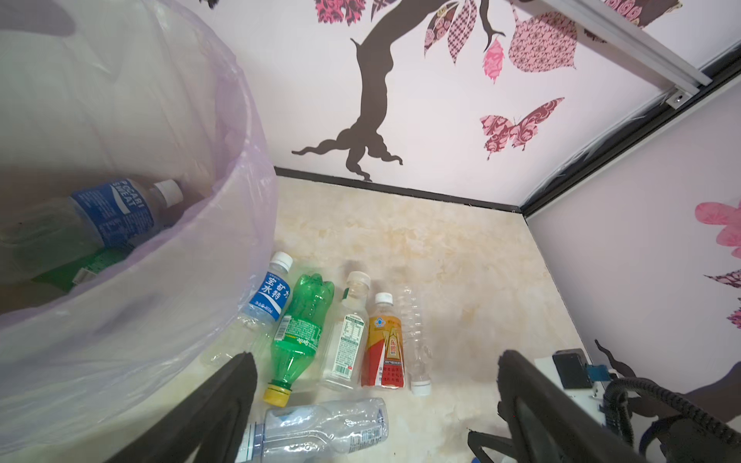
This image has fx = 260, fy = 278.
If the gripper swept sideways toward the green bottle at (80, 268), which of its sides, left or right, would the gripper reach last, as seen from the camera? Left
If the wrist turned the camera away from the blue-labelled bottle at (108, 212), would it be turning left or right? Right
